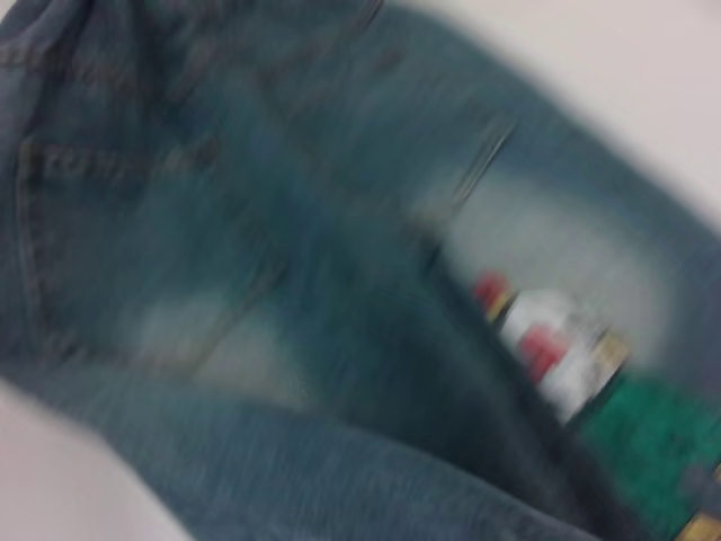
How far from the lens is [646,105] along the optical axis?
0.375 meters

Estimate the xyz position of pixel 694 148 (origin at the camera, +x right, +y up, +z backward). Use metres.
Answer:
(0.166, 0.063, -0.351)

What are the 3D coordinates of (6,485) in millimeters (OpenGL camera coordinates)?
(-149, -88, -283)

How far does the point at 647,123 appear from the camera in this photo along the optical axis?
14.40 inches

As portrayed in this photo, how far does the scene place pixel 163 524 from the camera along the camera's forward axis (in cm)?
26.6

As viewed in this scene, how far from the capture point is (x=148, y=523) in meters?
0.267

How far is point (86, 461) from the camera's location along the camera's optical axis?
0.285 m

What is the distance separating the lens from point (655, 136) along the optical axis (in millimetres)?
359

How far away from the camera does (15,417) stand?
0.300m

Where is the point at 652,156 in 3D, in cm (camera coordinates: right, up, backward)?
(14.5, 5.9, -35.0)

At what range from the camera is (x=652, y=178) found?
0.340 m

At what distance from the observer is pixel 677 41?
1.332ft
